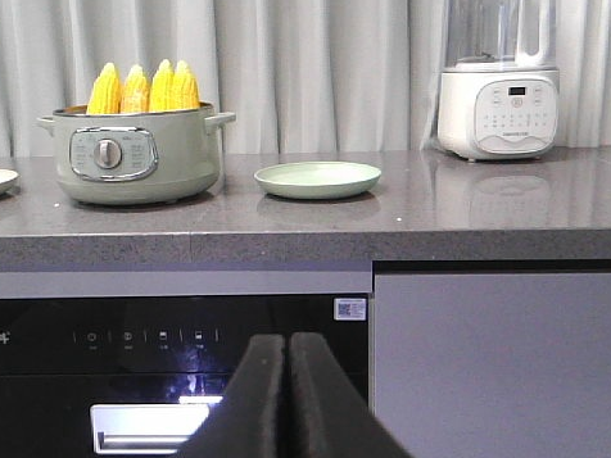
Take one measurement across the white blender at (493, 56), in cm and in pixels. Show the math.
Real span: about 22.0 cm
Endpoints: (444, 55), (553, 58)
Apparent span = sqrt((553 - 444)^2 + (58 - 55)^2) = 109 px
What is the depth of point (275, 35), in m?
1.323
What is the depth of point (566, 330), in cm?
79.6
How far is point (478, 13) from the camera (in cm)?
122.0
